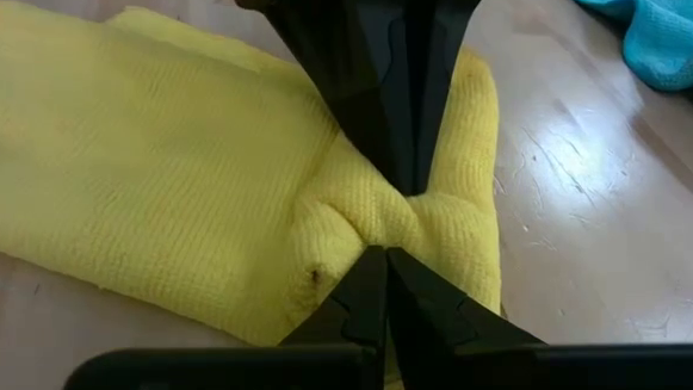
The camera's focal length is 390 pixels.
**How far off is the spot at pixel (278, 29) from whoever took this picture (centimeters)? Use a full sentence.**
Measured from the camera, the spot at pixel (278, 29) is 12.3 cm away.

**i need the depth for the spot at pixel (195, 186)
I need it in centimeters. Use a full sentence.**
Along the camera's viewing axis, the spot at pixel (195, 186) is 11.6 cm out.

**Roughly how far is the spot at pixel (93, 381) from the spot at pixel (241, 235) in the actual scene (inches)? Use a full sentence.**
The Euclidean distance from the spot at pixel (93, 381) to the spot at pixel (241, 235) measures 3.0 in.

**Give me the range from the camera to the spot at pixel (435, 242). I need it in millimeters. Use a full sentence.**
Along the camera's viewing axis, the spot at pixel (435, 242) is 104 mm out.

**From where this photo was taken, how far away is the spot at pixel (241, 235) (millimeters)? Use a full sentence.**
From the lens, the spot at pixel (241, 235) is about 110 mm away.

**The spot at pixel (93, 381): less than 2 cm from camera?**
no

